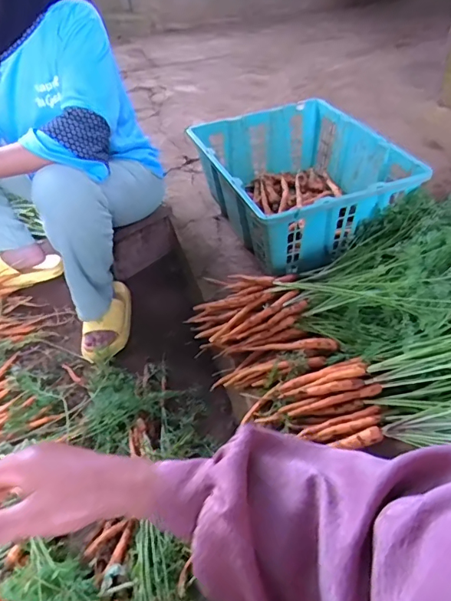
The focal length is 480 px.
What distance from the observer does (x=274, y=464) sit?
0.405 metres

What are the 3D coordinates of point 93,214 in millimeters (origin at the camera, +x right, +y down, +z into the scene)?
(-260, -170, 937)

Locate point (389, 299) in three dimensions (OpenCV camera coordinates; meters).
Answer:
(0.286, -0.002, 0.832)

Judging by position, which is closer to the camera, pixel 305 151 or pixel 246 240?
pixel 246 240

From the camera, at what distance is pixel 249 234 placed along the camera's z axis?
111.6 centimetres

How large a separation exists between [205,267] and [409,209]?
47.8 centimetres

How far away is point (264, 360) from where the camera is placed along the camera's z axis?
0.910 metres

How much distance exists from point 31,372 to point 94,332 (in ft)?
0.543

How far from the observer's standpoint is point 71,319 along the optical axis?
4.056 ft

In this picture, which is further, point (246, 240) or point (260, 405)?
point (246, 240)

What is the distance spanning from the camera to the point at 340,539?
0.330 metres

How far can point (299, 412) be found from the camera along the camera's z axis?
805mm

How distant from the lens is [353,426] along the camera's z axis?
0.757 meters

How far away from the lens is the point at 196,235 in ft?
4.034

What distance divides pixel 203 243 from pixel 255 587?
0.951 meters

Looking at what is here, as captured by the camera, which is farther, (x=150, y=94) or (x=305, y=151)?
(x=150, y=94)

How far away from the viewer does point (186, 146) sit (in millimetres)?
1568

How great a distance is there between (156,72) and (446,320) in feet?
6.806

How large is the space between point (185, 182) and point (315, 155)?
39.3cm

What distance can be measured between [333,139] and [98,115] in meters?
0.692

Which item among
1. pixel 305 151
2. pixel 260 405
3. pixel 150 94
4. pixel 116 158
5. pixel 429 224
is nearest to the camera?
pixel 260 405

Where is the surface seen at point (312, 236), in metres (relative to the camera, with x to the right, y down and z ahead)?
(0.189, -0.139, 1.034)

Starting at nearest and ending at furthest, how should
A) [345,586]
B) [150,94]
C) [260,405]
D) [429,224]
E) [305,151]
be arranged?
[345,586], [260,405], [429,224], [305,151], [150,94]
